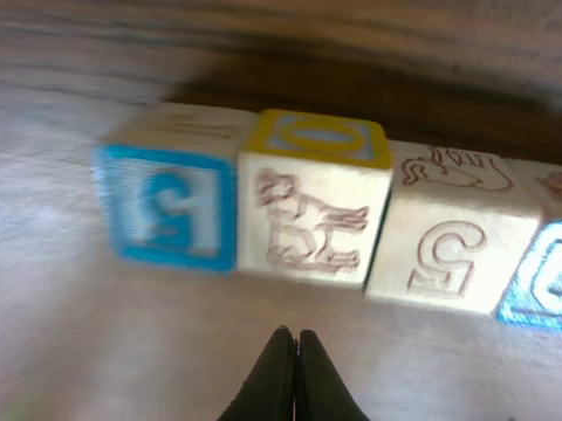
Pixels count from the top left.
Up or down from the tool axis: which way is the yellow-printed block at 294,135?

up

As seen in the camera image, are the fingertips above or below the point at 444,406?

above

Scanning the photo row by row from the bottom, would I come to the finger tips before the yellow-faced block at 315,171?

yes

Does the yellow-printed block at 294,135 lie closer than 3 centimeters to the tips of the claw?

no

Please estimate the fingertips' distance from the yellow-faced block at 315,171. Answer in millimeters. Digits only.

48

